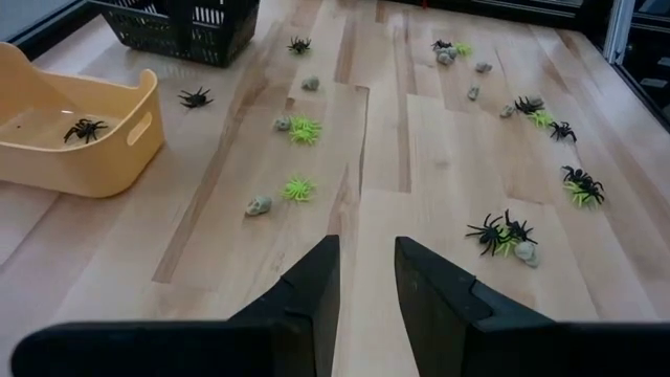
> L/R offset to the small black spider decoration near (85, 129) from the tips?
0.228 meters to the left
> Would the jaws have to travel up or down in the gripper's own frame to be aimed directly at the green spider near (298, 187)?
down
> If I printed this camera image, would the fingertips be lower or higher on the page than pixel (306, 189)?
lower
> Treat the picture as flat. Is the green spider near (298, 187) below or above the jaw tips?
above
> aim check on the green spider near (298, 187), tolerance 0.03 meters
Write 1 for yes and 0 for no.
0
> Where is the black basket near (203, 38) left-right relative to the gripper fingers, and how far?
0.153 meters to the left
